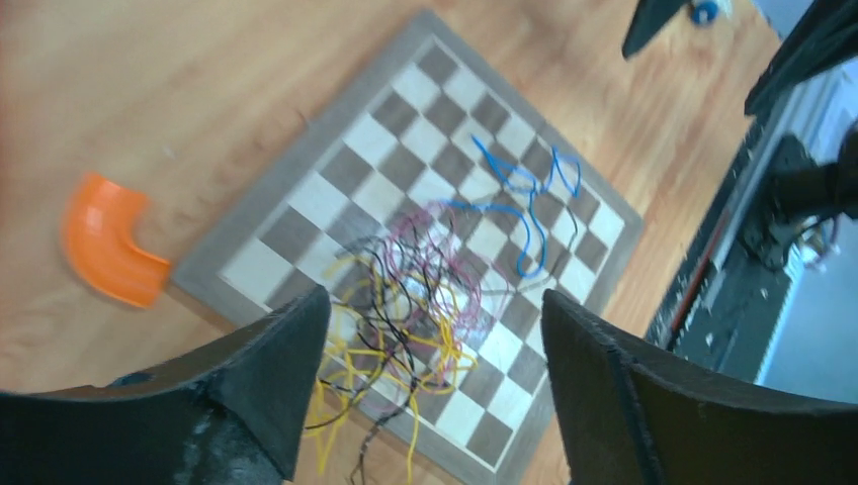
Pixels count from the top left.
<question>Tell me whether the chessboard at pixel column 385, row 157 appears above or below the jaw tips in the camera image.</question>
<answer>Above</answer>
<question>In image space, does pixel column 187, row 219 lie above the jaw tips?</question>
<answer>Yes</answer>
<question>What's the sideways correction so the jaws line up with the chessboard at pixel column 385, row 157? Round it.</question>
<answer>Left 4 cm</answer>
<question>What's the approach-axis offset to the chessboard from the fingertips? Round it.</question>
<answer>~18 cm</answer>
